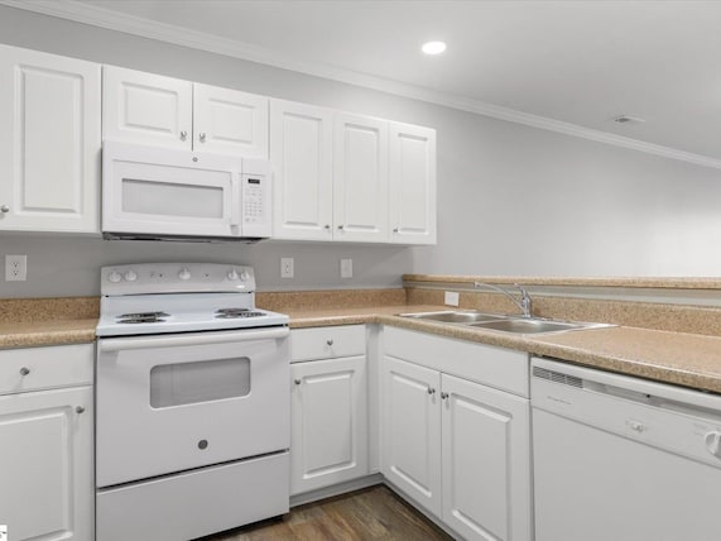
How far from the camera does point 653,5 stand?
2.23m

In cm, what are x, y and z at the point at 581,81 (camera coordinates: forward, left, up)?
(310, -154, 131)

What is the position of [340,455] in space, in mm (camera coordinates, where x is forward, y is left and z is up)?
(2172, 98, -898)

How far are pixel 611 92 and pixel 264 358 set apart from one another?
314cm

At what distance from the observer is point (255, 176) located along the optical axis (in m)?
2.21

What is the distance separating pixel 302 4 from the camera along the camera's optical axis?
2195 mm

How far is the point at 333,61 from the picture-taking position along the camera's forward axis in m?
2.79

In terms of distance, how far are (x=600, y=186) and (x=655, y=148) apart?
39.0 inches

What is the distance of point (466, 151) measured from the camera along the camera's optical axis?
3459 millimetres

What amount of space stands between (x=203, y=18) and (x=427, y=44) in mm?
1223

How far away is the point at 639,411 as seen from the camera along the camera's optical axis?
3.61ft

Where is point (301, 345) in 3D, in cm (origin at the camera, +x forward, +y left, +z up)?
(210, 28, -35)

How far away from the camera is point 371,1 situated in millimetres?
2172

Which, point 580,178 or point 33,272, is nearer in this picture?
point 33,272

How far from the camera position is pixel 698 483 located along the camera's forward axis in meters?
0.99

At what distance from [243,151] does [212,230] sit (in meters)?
0.44

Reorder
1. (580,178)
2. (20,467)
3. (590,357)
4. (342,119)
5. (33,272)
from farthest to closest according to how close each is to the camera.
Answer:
1. (580,178)
2. (342,119)
3. (33,272)
4. (20,467)
5. (590,357)

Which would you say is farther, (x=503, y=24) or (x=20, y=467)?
(x=503, y=24)

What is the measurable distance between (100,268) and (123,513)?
1139mm

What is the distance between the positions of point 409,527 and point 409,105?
2634 millimetres

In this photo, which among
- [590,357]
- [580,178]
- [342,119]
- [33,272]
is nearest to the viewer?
[590,357]

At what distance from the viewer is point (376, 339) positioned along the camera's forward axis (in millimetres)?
2277

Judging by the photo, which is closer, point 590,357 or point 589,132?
point 590,357
